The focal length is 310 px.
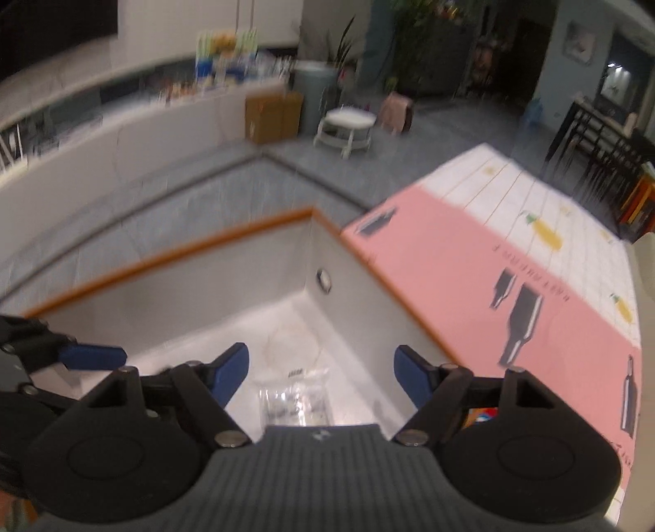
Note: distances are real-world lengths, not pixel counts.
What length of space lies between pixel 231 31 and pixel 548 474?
6.089 ft

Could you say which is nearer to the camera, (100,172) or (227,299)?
(227,299)

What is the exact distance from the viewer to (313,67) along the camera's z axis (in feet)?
4.569

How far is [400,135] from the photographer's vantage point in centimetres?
182.3

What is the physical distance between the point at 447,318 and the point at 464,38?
12.231 feet

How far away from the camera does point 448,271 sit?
15.91 inches

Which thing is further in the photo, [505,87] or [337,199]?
[505,87]

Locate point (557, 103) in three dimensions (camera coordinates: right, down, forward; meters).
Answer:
(3.256, -2.351, 2.981)

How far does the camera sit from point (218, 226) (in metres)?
1.011

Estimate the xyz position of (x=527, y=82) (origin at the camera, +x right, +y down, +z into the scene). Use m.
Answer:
(3.178, -2.953, 3.476)

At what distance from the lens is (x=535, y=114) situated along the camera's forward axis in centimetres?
328.0

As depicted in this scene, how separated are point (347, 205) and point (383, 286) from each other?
0.994 m

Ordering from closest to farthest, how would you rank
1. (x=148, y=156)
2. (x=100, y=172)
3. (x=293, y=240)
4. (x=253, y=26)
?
(x=293, y=240) → (x=100, y=172) → (x=148, y=156) → (x=253, y=26)

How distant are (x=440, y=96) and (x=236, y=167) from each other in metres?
2.873

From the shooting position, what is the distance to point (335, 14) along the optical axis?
1.622m

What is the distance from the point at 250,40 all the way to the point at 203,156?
74.3 centimetres

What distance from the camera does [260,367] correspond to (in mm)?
277

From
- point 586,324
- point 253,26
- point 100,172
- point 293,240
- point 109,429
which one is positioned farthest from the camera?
point 253,26

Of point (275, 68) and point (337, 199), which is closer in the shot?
point (337, 199)

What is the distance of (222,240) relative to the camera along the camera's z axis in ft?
0.764

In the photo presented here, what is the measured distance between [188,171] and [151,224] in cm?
38.9

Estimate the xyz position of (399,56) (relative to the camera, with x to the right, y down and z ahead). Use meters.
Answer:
(0.674, -1.977, 2.354)

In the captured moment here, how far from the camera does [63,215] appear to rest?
3.066ft
